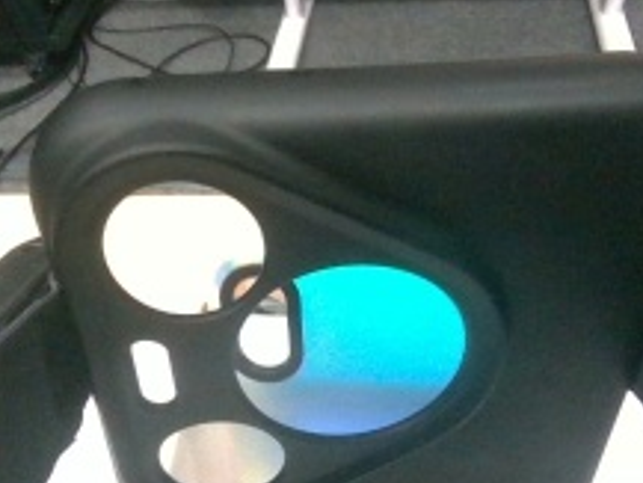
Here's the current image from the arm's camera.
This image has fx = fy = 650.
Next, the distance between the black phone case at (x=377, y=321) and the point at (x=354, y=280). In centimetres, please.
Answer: 0.7 centimeters
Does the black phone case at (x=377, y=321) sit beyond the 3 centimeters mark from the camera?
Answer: yep
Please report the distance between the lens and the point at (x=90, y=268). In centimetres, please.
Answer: 7.4 centimeters
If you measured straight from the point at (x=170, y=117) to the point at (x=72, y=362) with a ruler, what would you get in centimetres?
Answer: 3.7 centimeters
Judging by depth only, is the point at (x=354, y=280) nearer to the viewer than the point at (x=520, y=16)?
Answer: yep
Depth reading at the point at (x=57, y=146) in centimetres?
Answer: 6.8 centimeters
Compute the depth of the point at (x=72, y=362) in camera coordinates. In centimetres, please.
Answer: 8.3 centimeters
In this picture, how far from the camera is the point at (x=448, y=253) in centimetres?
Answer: 7.6 centimeters
